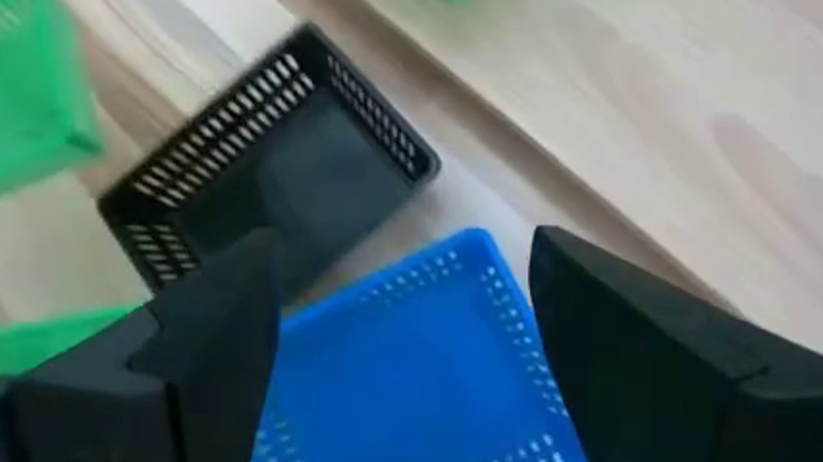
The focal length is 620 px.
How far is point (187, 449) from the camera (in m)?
0.061
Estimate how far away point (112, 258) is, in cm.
38.8
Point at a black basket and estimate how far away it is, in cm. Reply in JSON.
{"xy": [297, 160], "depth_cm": 37.9}
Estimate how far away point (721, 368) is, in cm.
6.0
